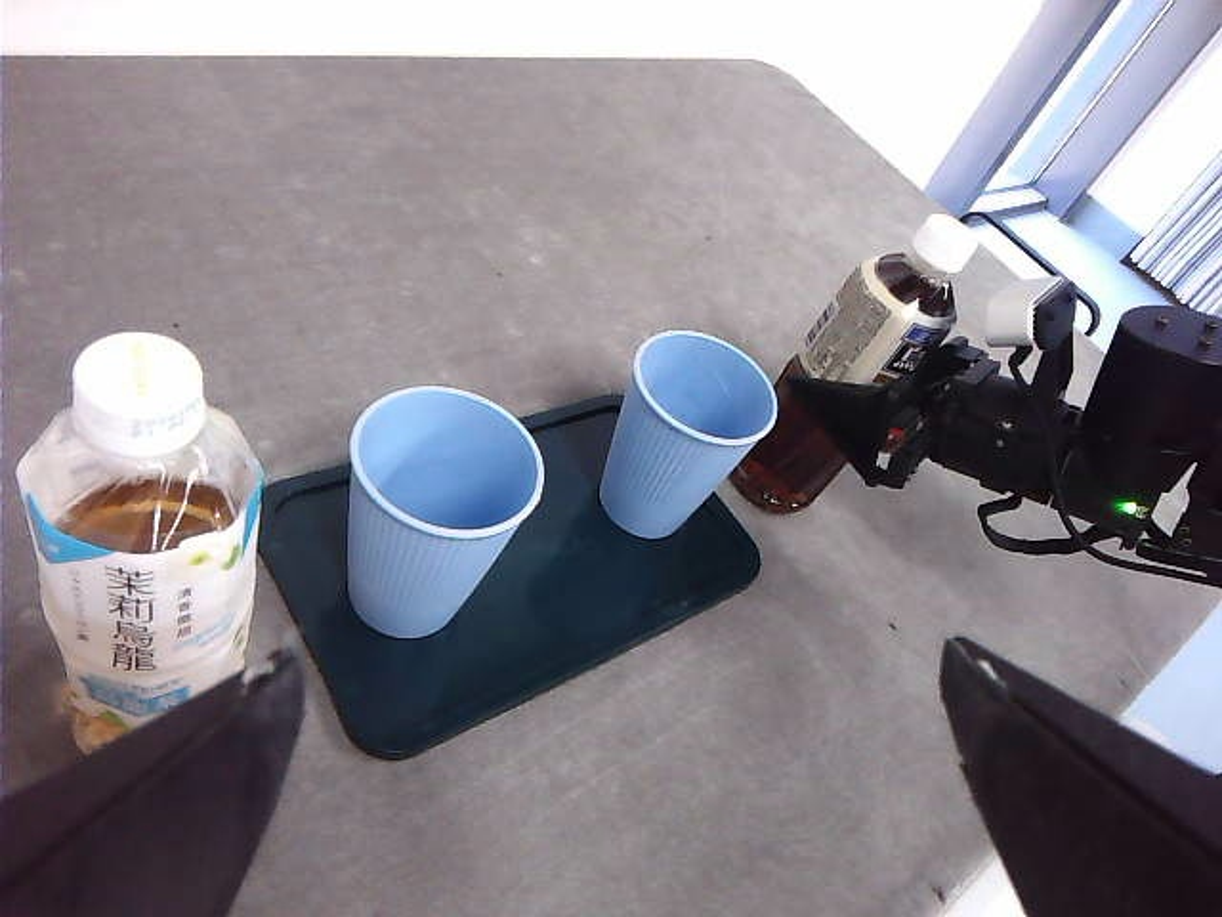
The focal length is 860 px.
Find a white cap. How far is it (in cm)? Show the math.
Pixel: (138, 383)
Edge pixels: (139, 333), (139, 455)
Size in the image = 455 − 333 = 122 px
Physical size ≈ 3.2 cm
Distance = focal length × physical size ÷ size in the image = 860 × 3.2 ÷ 122 = 22.6 cm
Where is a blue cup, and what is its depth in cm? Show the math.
Pixel: (447, 469)
Edge pixels: (442, 626), (448, 388)
Size in the image = √((448 − 442)² + (626 − 388)²) = 238 px
Physical size ≈ 11.8 cm
Distance = focal length × physical size ÷ size in the image = 860 × 11.8 ÷ 238 = 42.6 cm
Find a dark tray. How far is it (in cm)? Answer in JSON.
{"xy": [579, 591], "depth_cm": 48.8}
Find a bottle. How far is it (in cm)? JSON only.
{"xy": [142, 482], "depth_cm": 24.0}
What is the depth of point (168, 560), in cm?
24.5
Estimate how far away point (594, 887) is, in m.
0.393
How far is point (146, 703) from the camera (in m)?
0.300
